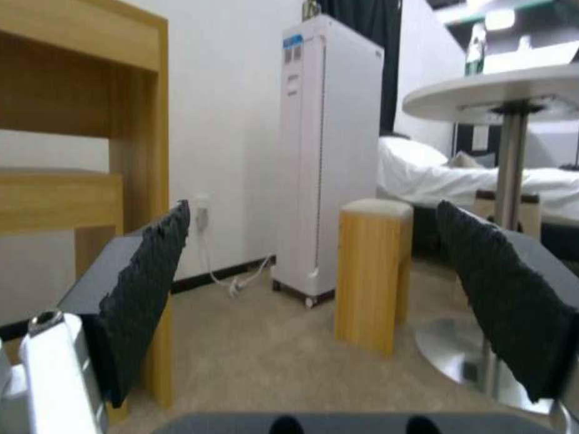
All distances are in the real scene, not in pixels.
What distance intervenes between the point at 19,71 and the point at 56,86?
0.074m

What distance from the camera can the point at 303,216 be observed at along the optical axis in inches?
48.53

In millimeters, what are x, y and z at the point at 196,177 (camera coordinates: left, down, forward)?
(443, -144, 1443)

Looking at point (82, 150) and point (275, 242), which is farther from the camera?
point (275, 242)

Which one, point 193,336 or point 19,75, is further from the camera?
point 193,336

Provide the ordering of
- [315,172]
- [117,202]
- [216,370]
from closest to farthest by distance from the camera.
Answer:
[117,202] < [216,370] < [315,172]

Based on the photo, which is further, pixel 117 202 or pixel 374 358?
pixel 374 358

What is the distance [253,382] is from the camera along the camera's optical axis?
2.784ft

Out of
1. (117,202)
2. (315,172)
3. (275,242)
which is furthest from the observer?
(275,242)

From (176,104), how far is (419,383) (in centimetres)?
124.0

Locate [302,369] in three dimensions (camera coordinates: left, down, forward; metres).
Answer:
(-0.039, 0.340, 0.909)

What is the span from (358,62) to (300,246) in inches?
24.74

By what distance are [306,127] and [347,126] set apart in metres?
0.180

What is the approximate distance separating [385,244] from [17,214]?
88.2cm

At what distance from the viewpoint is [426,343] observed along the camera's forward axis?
39.12 inches

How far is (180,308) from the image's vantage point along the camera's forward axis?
49.08 inches

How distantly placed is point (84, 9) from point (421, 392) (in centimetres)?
102.8

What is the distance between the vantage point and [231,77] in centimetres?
152.6

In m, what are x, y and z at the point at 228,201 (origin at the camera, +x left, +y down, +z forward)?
(0.317, -0.062, 1.572)

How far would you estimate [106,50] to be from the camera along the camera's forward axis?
61.0cm

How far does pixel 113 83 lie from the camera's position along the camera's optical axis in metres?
0.847

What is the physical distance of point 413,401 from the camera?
2.600ft

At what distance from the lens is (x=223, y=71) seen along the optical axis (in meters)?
1.491
